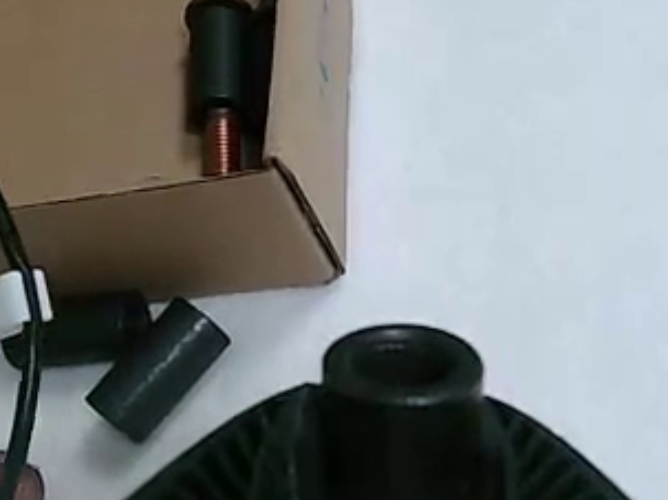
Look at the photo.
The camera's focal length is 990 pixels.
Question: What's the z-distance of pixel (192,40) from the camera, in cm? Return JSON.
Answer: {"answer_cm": 30.0}

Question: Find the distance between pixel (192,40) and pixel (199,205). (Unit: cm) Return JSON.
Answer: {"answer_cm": 8.6}

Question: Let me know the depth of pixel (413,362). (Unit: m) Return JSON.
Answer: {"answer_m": 0.139}

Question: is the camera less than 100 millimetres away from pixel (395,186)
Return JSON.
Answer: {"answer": false}

